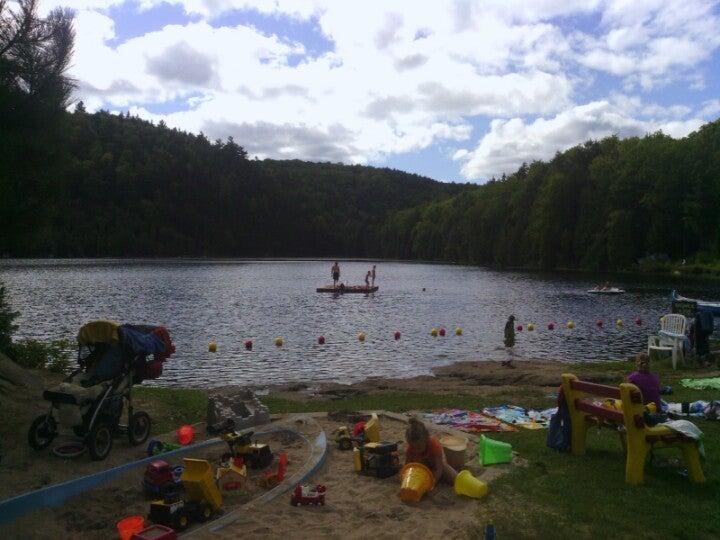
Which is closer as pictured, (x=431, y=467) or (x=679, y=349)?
(x=431, y=467)

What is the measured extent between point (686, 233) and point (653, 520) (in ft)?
268

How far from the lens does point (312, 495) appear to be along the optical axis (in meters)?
7.52

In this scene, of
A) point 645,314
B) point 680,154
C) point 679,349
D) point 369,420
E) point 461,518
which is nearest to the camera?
point 461,518

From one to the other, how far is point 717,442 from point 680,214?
7726 centimetres

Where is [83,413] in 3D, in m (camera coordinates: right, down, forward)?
(-4.06, 2.11, 8.88)

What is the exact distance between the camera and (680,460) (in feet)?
29.5

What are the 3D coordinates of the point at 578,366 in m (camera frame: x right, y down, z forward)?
(7.95, 3.51, 22.00)

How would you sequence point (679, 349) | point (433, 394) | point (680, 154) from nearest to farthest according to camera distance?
1. point (433, 394)
2. point (679, 349)
3. point (680, 154)

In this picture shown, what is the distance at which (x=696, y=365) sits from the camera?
20.4 meters

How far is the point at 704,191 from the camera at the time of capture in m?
74.7

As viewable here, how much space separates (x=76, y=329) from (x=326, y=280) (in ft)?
152

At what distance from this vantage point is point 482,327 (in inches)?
1372

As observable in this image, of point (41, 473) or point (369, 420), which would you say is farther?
point (369, 420)

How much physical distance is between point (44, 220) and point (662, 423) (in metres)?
10.7

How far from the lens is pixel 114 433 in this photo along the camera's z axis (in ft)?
32.8

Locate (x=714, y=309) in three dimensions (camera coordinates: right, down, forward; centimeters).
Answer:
(1268, 141, 2164)

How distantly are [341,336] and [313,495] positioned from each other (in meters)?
23.2

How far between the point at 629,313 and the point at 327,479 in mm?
35187

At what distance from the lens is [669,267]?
77875 mm

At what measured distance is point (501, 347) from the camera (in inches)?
1116

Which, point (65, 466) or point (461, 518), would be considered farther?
point (65, 466)

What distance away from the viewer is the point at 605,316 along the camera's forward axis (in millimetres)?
37875
